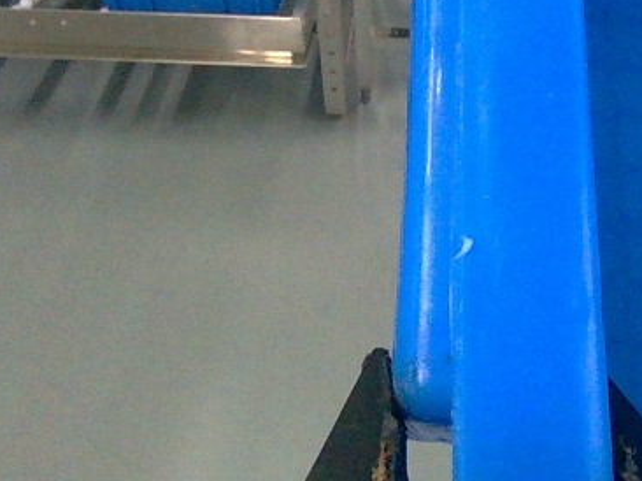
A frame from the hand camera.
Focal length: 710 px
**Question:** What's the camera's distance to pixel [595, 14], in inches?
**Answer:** roughly 10.5 in

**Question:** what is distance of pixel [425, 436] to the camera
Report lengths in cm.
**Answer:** roughly 7.7 cm

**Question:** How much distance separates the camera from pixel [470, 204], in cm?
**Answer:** roughly 7.5 cm

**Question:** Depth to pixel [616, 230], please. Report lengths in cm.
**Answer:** roughly 24.2 cm

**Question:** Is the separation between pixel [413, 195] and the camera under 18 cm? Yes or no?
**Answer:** yes

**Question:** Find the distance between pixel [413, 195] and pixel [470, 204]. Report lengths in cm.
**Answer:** roughly 0.8 cm

